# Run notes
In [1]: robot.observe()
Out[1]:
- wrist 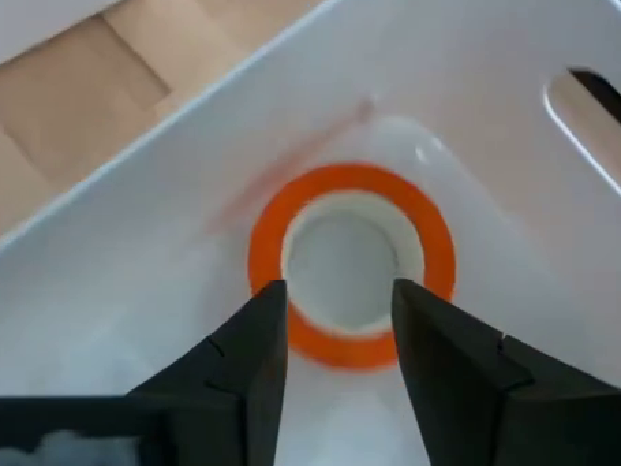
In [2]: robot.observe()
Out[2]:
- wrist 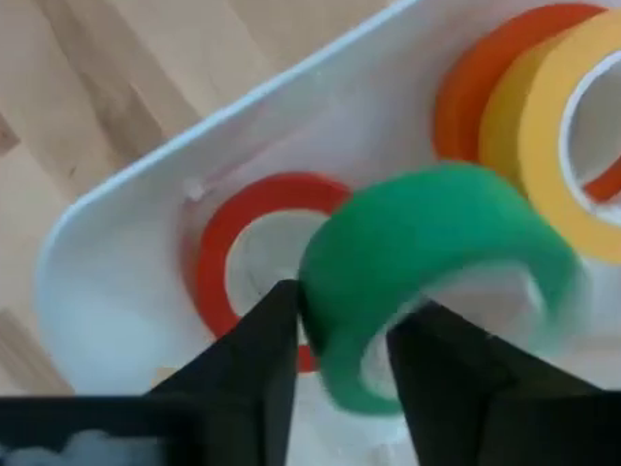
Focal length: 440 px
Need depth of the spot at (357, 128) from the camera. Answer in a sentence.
It's 0.154 m away.
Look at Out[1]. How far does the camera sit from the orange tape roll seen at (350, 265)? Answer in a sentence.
I'd say 0.145 m.
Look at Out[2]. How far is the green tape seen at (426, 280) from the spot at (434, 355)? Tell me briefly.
Best guess: 0.013 m.
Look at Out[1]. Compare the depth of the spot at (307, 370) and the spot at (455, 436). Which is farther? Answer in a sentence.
The spot at (307, 370) is farther.
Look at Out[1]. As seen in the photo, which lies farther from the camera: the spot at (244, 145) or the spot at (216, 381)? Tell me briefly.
The spot at (244, 145), I'd say.
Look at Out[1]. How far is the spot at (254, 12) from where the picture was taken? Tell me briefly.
Close to 0.179 m.
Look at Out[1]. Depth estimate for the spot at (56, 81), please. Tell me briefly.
0.169 m or so.
